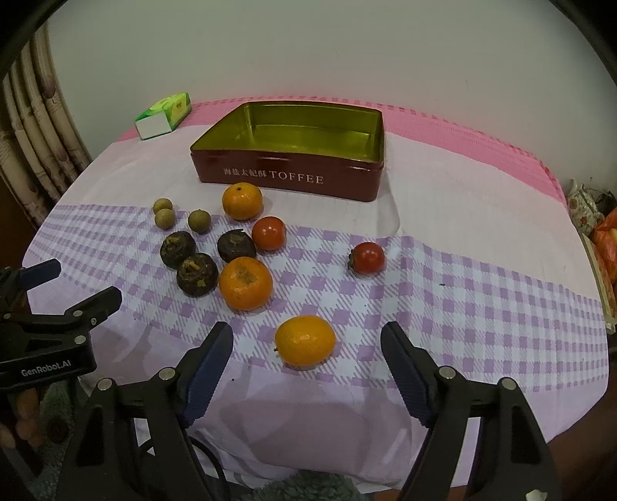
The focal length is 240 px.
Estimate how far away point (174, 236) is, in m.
0.204
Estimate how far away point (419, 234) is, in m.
0.228
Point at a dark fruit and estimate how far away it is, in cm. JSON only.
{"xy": [198, 272], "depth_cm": 18.4}
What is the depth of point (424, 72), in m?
0.340
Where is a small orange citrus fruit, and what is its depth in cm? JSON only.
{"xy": [305, 340], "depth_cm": 14.6}
